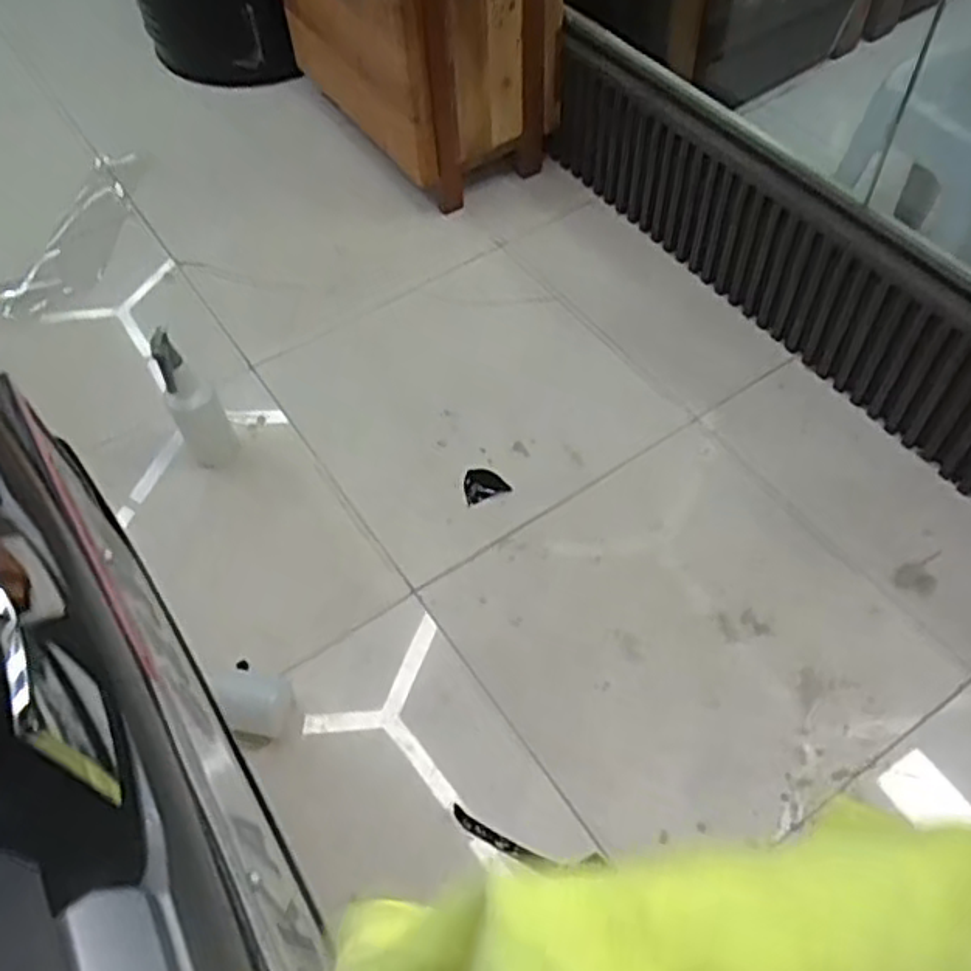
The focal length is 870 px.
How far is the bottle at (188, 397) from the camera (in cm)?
144.4
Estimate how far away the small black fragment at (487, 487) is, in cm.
151.1
